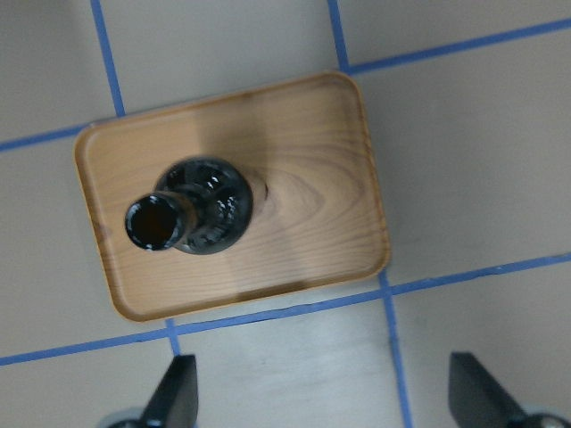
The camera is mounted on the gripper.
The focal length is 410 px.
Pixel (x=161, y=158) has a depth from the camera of 18 inches.
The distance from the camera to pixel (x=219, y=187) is 11 inches.
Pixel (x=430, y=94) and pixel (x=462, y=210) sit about 5 inches from each other.
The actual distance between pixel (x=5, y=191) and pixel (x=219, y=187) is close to 13 inches.
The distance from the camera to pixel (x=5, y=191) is 18 inches.
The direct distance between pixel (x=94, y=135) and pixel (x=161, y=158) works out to 3 inches.
